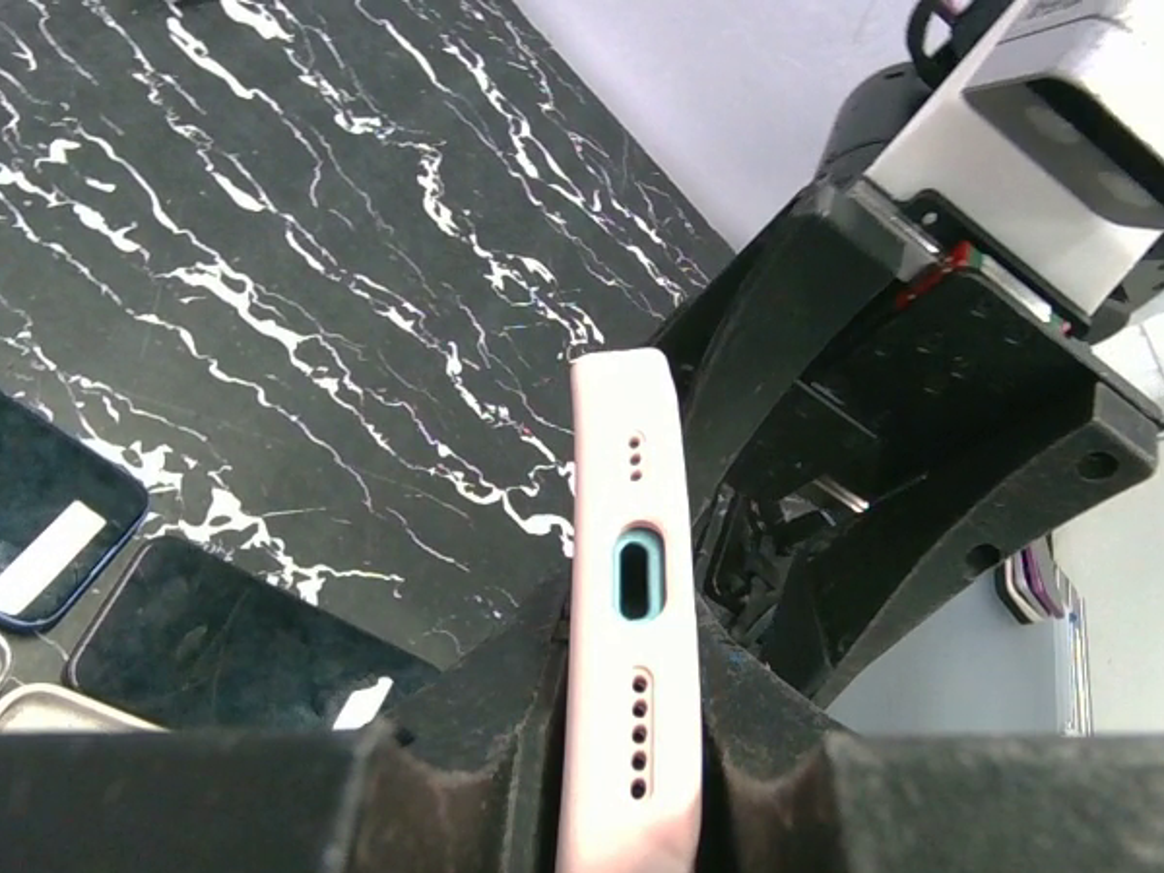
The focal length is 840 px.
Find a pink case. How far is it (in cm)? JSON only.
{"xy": [627, 839], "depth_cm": 7.0}
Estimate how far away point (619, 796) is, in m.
0.07
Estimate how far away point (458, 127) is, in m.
0.56
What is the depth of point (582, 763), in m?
0.07
